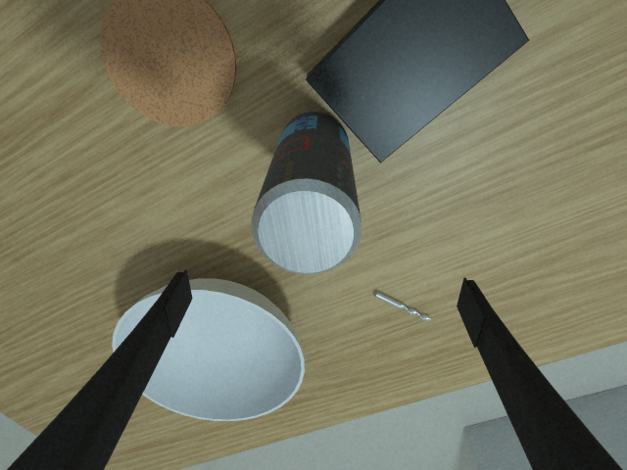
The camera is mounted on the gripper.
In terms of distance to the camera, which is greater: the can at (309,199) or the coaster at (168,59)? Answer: The coaster sits farther back.
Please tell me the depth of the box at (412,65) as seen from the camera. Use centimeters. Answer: Depth: 24 centimeters.
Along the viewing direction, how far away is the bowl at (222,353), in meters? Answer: The camera is 0.41 meters from the bowl at (222,353).
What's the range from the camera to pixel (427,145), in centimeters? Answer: Its depth is about 29 centimeters.
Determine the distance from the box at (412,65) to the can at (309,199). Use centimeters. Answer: Around 13 centimeters, point to point.
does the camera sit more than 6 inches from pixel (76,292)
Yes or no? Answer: Yes.
